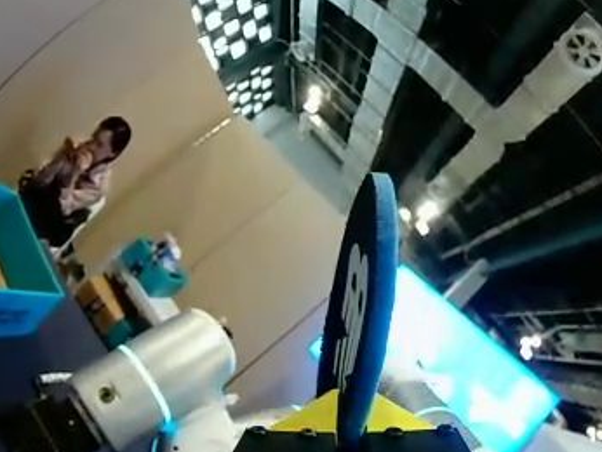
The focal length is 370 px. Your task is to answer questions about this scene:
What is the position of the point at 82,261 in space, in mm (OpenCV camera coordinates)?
(-1678, 237, 2445)

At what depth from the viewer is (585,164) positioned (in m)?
4.076

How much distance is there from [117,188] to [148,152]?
0.364 m

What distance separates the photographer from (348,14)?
5.850 metres

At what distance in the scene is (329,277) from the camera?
7.346ft

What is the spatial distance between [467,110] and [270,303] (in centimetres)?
478.9

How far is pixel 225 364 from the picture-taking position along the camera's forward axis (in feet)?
1.291

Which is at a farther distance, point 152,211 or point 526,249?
point 526,249

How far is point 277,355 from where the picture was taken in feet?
6.800

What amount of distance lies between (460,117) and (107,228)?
5395mm

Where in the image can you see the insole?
(362, 277)

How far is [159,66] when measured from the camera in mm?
2177

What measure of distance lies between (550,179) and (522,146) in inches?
27.23

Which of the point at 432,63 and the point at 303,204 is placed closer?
the point at 303,204

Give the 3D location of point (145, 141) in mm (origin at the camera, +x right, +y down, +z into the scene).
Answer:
(-1156, -623, 2494)

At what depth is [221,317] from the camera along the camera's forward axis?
7.196ft

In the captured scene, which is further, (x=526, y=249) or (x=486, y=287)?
(x=486, y=287)

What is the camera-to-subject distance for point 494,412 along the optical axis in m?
1.204
